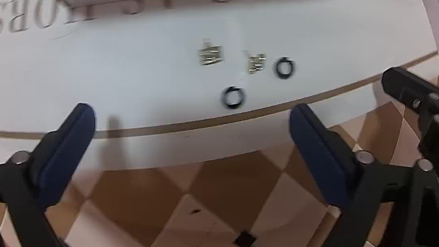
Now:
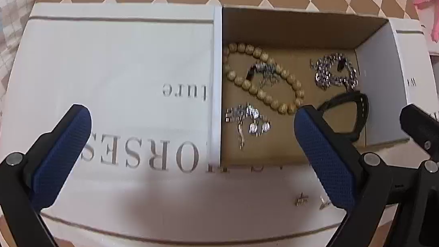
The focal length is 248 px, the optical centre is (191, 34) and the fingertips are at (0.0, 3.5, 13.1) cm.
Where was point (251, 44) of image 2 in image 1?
out of view
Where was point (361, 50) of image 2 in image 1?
out of view
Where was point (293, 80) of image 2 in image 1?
out of view
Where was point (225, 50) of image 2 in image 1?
out of view
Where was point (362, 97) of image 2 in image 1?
out of view
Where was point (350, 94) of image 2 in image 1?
out of view
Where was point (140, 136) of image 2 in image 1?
[5, 0]
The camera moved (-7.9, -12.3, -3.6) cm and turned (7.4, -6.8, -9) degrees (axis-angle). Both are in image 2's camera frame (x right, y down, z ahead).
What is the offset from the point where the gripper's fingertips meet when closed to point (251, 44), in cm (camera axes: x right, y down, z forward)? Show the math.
Match in image 1: out of view, so can't triangulate
Depth ≈ 24.5 cm
Right of the camera ≈ 6.1 cm
Down from the camera ≈ 1.0 cm
From the fingertips = (right, down, depth) − fingertips = (6.1, 1.0, 24.5) − (0.0, 3.5, 13.1) = (6.1, -2.5, 11.4) cm
Between the fingers? no
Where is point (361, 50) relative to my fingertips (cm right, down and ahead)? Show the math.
Match in image 1: out of view, so can't triangulate
Depth ≈ 23.3 cm
Right of the camera ≈ 19.4 cm
Down from the camera ≈ 1.8 cm
From the fingertips = (right, down, depth) − fingertips = (19.4, 1.8, 23.3) − (0.0, 3.5, 13.1) = (19.4, -1.7, 10.2) cm
Between the fingers? no
